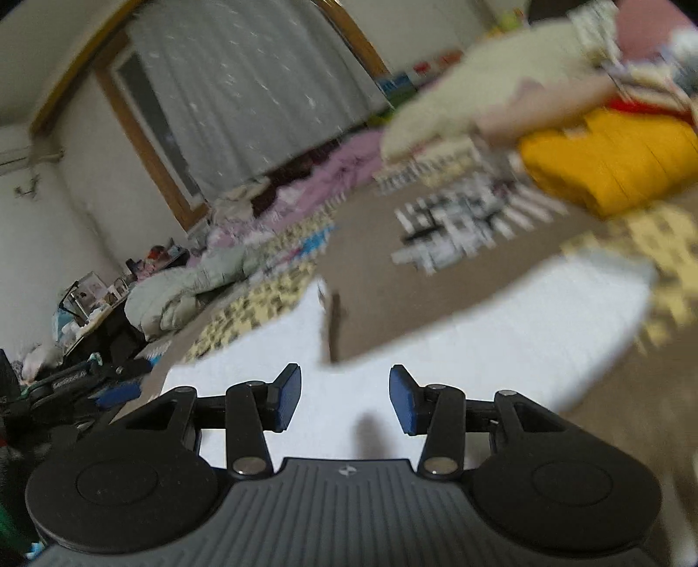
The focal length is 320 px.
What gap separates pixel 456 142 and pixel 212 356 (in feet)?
2.669

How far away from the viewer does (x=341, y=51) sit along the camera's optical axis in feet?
4.472

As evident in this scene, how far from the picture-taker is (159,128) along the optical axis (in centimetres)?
166.9

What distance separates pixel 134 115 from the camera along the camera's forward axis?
1623 millimetres

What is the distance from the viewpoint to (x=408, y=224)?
1.632 feet

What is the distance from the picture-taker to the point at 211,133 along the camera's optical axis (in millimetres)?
1575

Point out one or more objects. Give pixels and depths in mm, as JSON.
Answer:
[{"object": "yellow cloth", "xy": [610, 161], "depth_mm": 200}]

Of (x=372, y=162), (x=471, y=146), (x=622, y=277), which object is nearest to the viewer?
(x=622, y=277)

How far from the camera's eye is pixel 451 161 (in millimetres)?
734

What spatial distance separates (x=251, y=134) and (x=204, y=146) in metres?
0.303

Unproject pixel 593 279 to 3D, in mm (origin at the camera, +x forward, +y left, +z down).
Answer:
(180, -175, -11)

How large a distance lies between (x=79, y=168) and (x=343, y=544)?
286.0 cm

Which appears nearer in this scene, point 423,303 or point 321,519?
point 321,519

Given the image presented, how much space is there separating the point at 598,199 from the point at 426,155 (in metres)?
0.794

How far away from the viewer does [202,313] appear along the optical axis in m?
0.852

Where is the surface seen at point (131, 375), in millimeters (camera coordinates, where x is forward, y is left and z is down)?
(250, 200, 75)

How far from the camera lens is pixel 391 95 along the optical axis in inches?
58.22

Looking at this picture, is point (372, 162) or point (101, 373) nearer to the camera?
point (101, 373)
